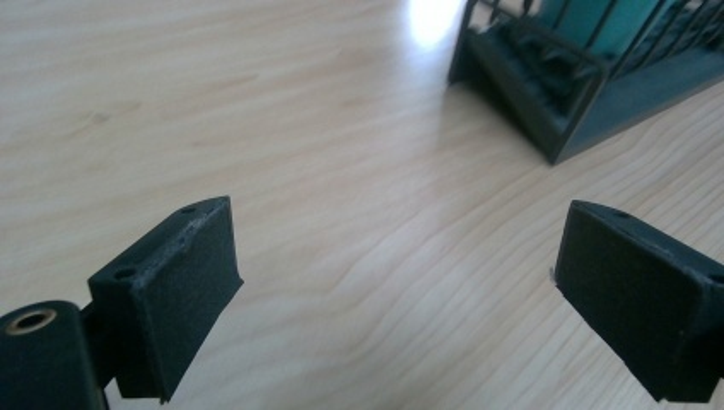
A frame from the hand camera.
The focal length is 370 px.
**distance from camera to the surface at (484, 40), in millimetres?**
Around 223 millimetres.

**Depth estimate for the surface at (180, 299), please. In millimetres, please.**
70 millimetres.

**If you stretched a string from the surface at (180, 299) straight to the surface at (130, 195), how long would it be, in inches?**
5.3 inches

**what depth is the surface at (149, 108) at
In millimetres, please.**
Close to 222 millimetres.

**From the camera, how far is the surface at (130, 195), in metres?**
Depth: 0.178 metres.

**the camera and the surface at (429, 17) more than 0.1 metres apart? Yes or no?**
yes

